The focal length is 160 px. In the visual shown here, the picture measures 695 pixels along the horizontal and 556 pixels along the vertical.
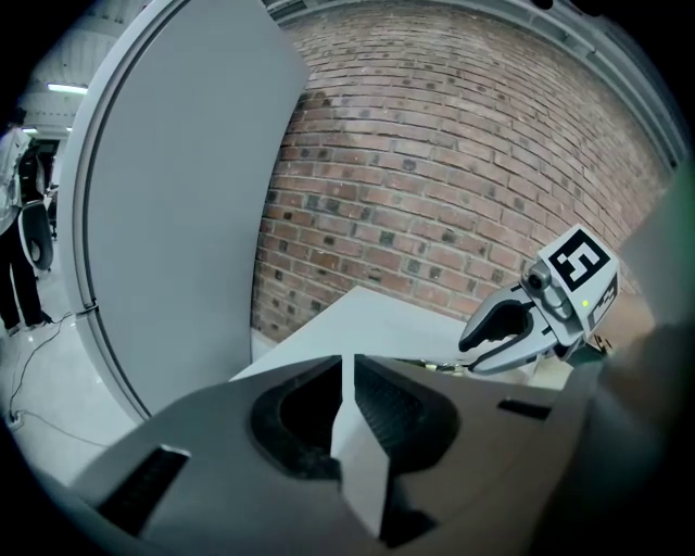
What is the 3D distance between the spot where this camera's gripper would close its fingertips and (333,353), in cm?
11.5

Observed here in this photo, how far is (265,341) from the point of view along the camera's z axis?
0.694 meters

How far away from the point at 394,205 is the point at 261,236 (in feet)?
1.723

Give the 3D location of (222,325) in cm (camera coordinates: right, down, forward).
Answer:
(-45.2, 17.1, 48.7)

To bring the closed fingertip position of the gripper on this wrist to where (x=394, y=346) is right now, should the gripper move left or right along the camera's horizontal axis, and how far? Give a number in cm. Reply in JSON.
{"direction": "right", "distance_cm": 6.9}

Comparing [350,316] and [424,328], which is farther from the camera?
[424,328]

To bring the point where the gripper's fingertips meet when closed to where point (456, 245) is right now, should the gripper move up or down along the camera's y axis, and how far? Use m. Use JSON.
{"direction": "up", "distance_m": 0.145}

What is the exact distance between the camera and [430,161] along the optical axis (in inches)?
15.73

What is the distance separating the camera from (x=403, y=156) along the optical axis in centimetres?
42.1

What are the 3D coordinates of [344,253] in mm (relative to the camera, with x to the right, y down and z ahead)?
(-14, -77, 529)

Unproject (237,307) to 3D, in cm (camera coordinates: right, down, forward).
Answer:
(-42.1, 11.5, 54.4)

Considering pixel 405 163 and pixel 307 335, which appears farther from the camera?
pixel 405 163

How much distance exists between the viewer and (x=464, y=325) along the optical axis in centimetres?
42.6

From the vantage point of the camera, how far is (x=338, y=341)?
0.237m

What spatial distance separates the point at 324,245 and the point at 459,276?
441 mm

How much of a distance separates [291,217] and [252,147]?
0.268 metres

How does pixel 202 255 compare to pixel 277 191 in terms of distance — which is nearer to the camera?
pixel 202 255

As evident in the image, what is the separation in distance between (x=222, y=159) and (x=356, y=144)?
402 millimetres

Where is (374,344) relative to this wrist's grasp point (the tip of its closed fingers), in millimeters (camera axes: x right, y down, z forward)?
(32, 56, 142)

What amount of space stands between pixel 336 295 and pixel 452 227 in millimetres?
427

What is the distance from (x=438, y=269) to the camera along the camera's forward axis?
1.485 ft

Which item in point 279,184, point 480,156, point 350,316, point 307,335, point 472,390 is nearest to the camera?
point 472,390

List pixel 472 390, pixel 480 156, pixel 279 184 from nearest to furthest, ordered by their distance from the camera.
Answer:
pixel 472 390
pixel 480 156
pixel 279 184

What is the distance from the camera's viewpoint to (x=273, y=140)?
16.51 inches

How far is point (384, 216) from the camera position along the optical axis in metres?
0.472

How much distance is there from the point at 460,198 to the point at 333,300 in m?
0.519

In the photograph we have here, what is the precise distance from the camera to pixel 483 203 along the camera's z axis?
377 mm
